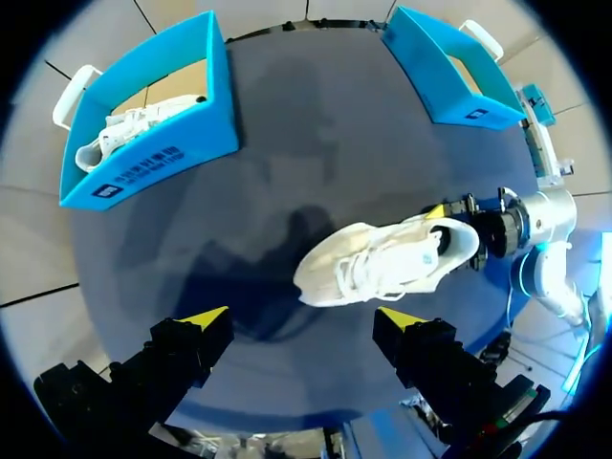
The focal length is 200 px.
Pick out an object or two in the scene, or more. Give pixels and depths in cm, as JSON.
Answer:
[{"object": "shoe", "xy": [382, 259], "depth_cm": 23.2}]

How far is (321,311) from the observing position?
0.322 metres

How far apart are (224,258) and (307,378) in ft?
0.911

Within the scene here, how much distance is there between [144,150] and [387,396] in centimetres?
66.4

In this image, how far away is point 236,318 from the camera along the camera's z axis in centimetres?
31.4

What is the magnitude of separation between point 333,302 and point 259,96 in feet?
1.233

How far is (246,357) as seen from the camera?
0.315m

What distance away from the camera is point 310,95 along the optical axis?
0.316 m

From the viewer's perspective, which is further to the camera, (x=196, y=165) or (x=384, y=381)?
(x=384, y=381)

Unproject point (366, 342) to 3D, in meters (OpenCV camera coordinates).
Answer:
(0.117, 0.204, 0.329)

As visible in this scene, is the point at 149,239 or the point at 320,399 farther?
the point at 320,399

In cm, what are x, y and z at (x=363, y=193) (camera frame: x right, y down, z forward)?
(9.9, -6.8, 32.4)

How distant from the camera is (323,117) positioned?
1.044 ft

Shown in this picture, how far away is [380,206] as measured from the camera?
0.326m

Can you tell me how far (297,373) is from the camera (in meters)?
0.322

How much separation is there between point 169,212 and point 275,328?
27.8 centimetres

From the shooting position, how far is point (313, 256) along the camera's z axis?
28.0 centimetres
